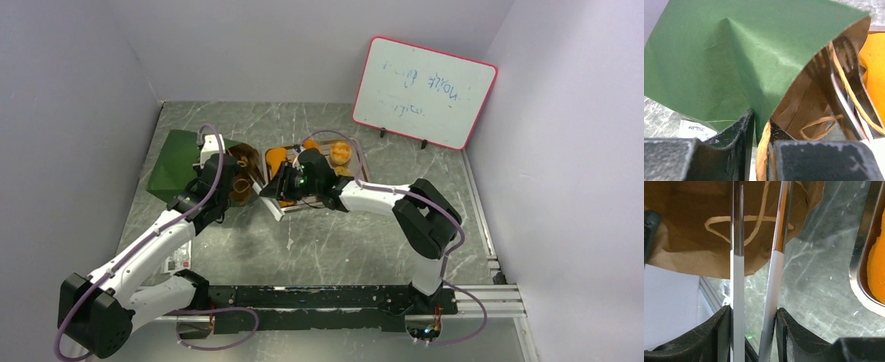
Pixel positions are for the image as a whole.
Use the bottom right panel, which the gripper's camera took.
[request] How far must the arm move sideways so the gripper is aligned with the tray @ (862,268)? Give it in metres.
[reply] Probably 0.099 metres to the right.
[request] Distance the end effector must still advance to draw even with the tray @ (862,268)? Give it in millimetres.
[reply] 50 millimetres or so.
